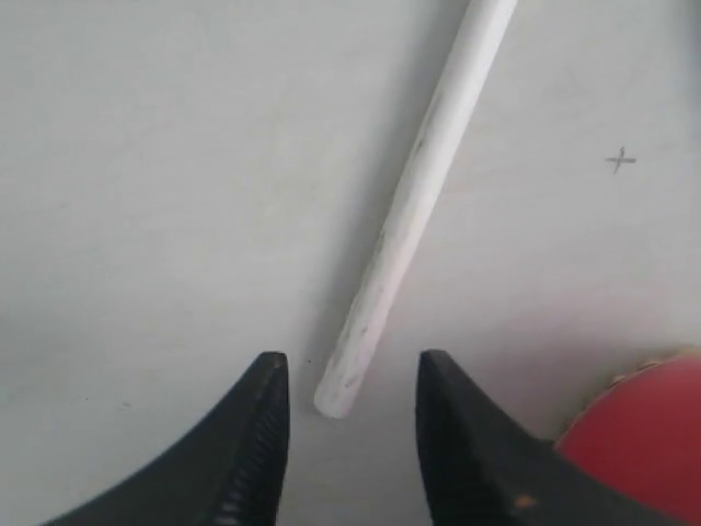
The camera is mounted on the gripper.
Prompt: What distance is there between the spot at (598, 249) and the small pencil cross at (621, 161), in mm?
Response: approximately 31 millimeters

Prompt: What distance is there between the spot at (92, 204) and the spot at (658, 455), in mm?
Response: approximately 207 millimeters

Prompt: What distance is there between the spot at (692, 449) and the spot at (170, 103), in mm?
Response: approximately 198 millimeters

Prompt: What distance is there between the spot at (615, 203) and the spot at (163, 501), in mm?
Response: approximately 174 millimeters

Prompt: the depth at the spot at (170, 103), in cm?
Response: approximately 20.5 centimeters

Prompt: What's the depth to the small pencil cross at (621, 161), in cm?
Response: approximately 18.7 centimeters

